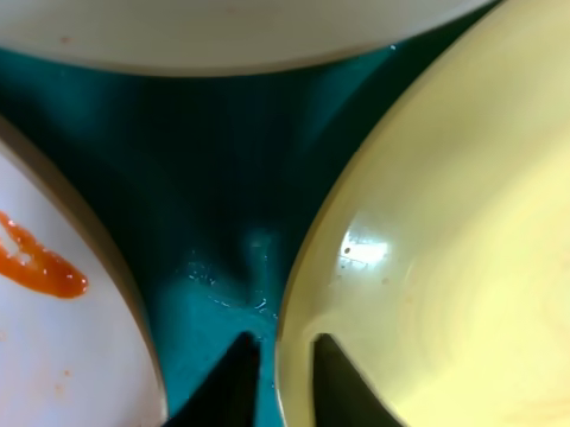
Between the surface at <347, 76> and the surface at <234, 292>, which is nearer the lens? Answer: surface at <347, 76>
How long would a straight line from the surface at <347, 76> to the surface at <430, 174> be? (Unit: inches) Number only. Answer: 1.2
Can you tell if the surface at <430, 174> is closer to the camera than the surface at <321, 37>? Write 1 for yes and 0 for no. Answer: 0
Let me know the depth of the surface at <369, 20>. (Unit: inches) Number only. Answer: 2.9
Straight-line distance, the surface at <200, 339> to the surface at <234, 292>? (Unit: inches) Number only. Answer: 0.8
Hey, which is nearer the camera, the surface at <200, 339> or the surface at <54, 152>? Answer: surface at <54, 152>
